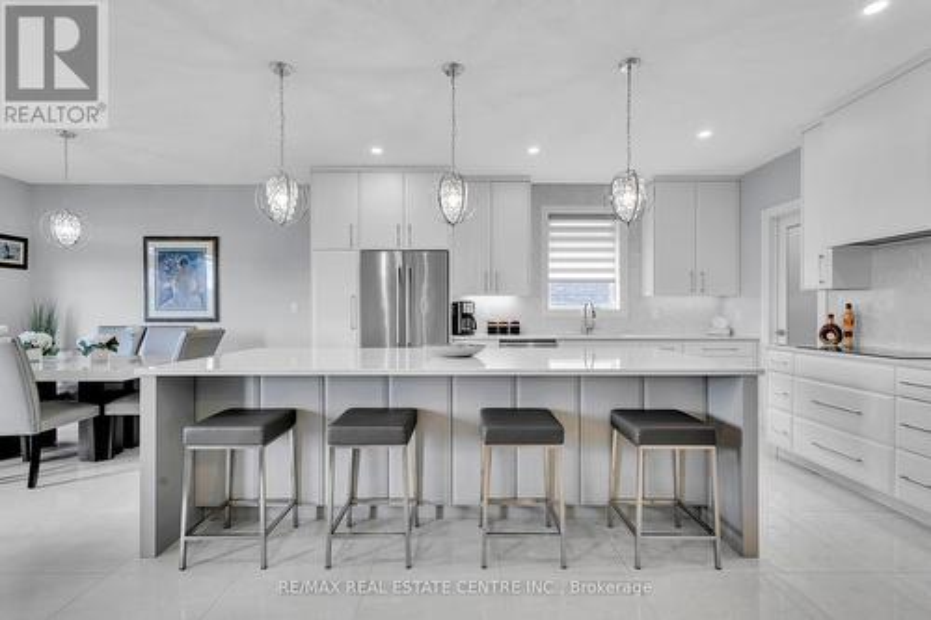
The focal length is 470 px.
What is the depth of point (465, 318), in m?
5.051
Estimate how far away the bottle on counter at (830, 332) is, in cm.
348.2
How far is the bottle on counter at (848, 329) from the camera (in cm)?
340.4
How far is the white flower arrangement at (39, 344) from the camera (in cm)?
345.1
